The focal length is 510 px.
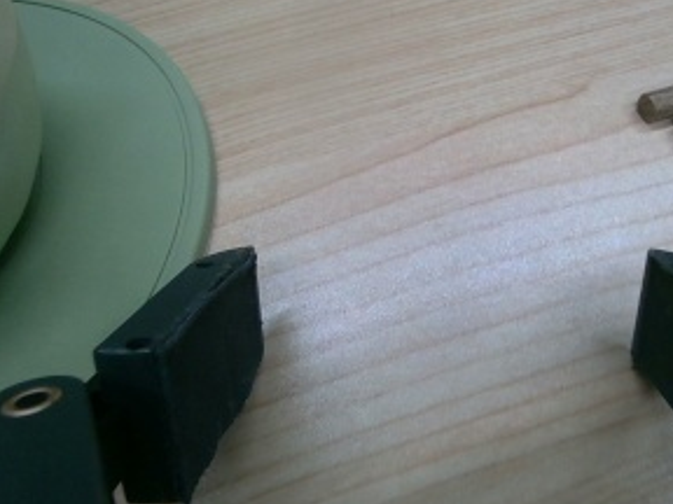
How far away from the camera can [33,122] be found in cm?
10.4

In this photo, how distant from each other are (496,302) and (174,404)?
0.219 feet

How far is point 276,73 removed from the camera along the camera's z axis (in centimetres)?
14.3

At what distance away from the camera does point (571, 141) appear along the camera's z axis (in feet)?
0.400

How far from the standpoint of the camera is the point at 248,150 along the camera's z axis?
13.1 cm

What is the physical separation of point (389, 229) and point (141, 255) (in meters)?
0.054

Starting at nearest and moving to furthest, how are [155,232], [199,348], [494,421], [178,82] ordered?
[199,348], [494,421], [155,232], [178,82]

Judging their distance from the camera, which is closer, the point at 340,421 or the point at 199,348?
the point at 199,348

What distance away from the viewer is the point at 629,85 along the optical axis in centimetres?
12.9

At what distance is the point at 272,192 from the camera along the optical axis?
4.88 inches

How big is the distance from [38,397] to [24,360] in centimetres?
4.5

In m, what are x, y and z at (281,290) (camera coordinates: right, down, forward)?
(-0.011, 0.008, 0.111)

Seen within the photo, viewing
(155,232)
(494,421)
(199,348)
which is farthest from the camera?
(155,232)

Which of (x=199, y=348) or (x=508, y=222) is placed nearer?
(x=199, y=348)

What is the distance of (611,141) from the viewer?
0.395ft

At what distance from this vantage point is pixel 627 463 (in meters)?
0.087

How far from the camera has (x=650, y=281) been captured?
79 millimetres

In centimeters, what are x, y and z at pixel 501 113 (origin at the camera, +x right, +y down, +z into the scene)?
(4.3, -3.6, 12.9)

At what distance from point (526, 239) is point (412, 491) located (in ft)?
0.191

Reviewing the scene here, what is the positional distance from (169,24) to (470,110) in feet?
0.309

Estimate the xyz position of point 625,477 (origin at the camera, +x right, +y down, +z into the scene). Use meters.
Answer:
(0.052, 0.041, 0.086)

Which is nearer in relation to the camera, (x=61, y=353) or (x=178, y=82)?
(x=61, y=353)

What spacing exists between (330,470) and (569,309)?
0.057 m
